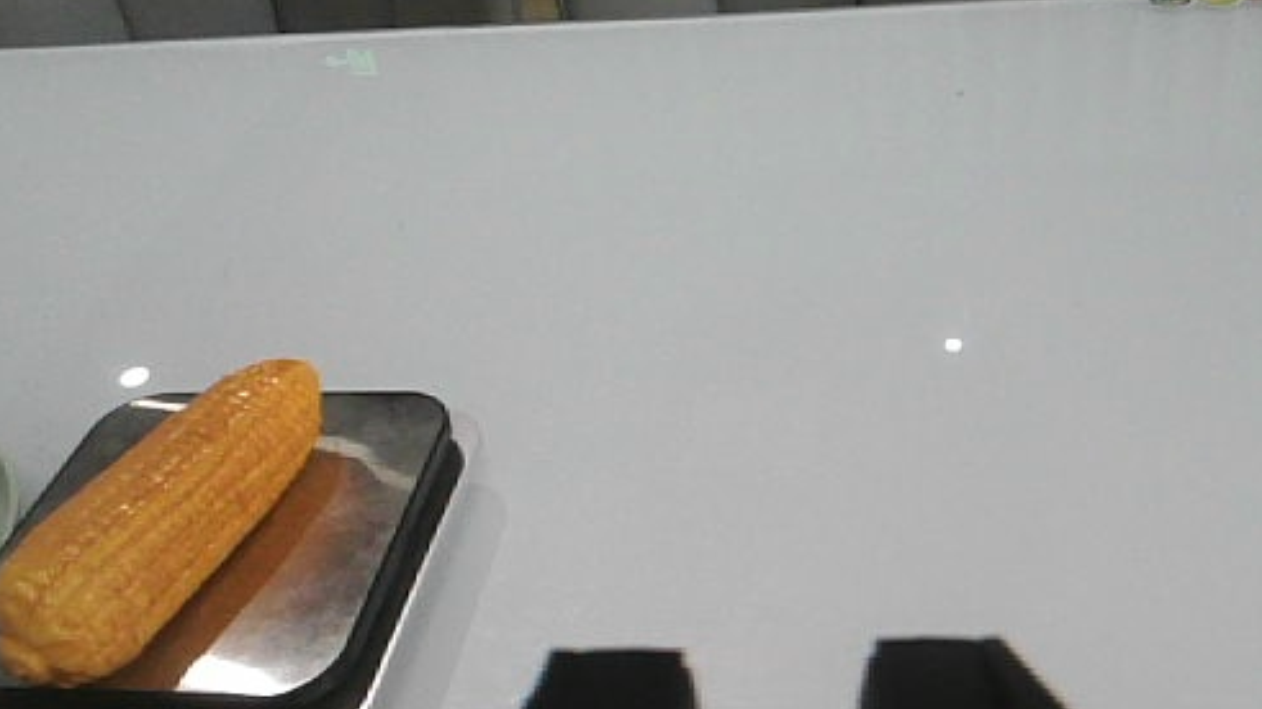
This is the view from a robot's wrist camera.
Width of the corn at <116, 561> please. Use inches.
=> It's about 1.7 inches across.
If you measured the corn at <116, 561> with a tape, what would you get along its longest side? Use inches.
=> It's 5.1 inches long.
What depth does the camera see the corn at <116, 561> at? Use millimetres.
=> That's 366 millimetres.
